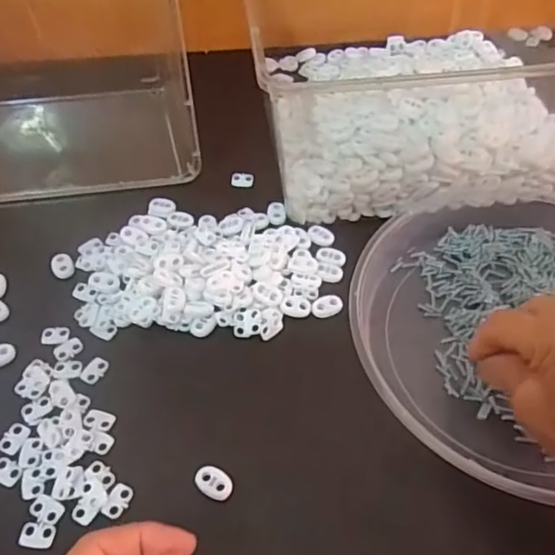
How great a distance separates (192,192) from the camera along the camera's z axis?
1.578ft

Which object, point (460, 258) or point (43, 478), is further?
point (460, 258)

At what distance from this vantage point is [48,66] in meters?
0.577

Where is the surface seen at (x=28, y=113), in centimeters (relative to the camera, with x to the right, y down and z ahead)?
(-25.9, -17.1, 58.7)

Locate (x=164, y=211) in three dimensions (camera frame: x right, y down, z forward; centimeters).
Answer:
(-9.3, -5.4, 46.2)

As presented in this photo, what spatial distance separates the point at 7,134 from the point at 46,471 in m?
0.389

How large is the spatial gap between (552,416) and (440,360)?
0.115 metres

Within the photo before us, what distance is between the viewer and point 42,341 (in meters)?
0.389

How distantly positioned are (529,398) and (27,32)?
1.938 feet

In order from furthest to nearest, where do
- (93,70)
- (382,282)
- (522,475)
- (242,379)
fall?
(93,70), (382,282), (242,379), (522,475)

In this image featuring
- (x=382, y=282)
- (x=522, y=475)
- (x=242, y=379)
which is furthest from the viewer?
(x=382, y=282)

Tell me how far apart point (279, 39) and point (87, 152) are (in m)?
0.251

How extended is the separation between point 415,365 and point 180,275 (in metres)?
0.177

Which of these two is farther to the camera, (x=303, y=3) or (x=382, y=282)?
(x=303, y=3)

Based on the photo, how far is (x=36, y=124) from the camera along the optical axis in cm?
58.9

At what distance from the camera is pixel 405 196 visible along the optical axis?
1.443 feet

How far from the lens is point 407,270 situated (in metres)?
0.424

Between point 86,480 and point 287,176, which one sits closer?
point 86,480

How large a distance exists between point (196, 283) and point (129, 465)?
129mm

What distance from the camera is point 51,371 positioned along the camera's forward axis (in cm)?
37.5

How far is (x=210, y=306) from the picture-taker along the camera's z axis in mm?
397

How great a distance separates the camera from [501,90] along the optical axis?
1.661 ft

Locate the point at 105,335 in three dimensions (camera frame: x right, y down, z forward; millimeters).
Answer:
(-121, 41, 395)
